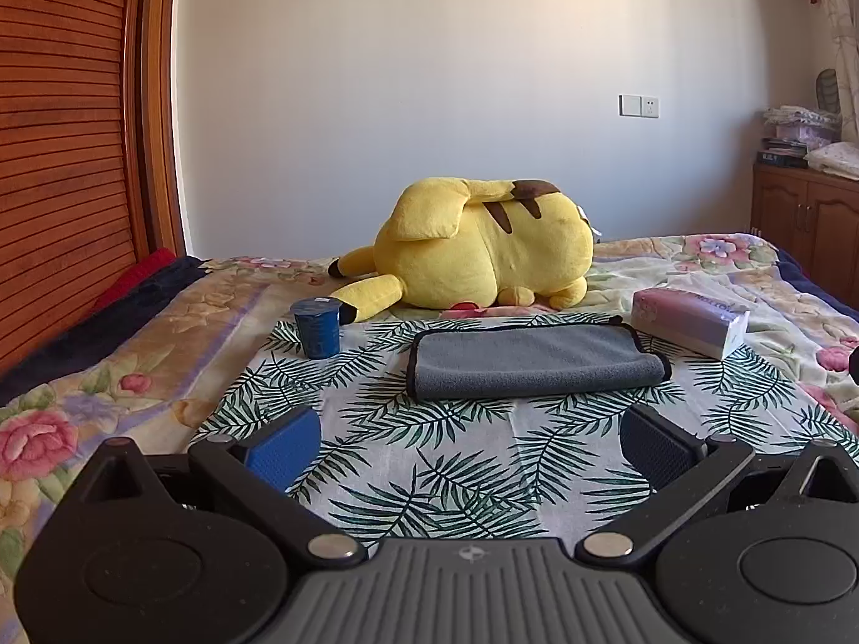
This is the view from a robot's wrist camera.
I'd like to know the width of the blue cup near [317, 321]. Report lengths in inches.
2.1 inches.

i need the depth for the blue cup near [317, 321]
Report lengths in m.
0.562 metres.

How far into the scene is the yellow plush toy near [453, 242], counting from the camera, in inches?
30.0 inches.

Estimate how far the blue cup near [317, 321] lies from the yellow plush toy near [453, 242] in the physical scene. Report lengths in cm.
28.5 centimetres.

